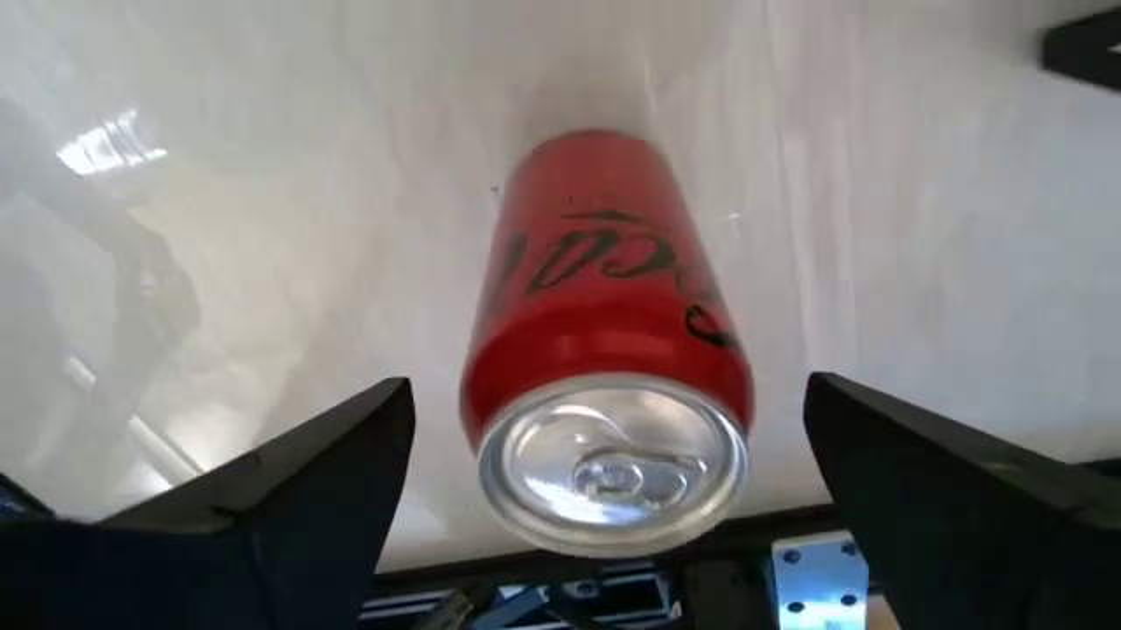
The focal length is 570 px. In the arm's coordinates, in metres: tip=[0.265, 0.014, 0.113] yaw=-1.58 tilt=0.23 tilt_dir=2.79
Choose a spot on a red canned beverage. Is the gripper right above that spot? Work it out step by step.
Red canned beverage: at (603, 420)
Going straight down, the gripper lands at: (613, 407)
Error right in the image: about -0.002 m
Error up in the image: about -0.001 m
Image right, in the arm's axes = (cos(yaw), sin(yaw)) = (cos(-1.58), sin(-1.58)) = (-0.009, -1.000)
Image up, in the arm's axes = (-sin(yaw), cos(yaw)) = (1.000, -0.009)
Move = error right * image right + error up * image up = -0.002 * (-0.009, -1.000) + (-0.001) * (1.000, -0.009) = (-0.001, 0.002) m
New position = tip + move = (0.265, 0.014) + (-0.001, 0.002) = (0.264, 0.016) m
Distance to move = sqrt((-0.001)^2 + 0.002^2) = 0.002 m
Lined up (within 0.02 m)? 0.002 < 0.02, so yes
